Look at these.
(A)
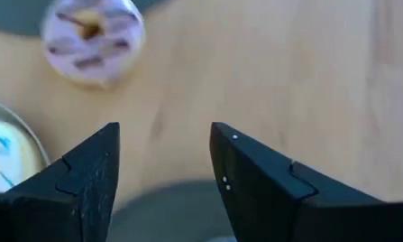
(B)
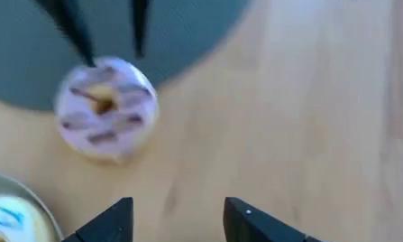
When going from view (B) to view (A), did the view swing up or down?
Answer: Down.
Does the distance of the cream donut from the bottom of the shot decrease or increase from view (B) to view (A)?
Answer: Increase.
